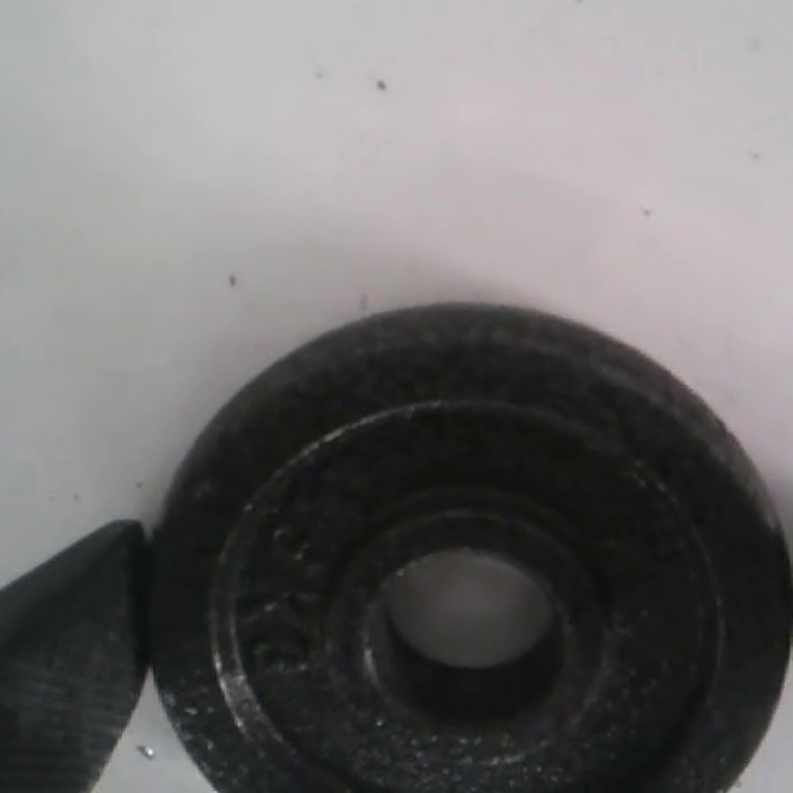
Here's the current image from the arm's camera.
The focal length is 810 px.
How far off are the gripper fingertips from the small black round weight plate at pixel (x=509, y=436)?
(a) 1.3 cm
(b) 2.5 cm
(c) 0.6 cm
b
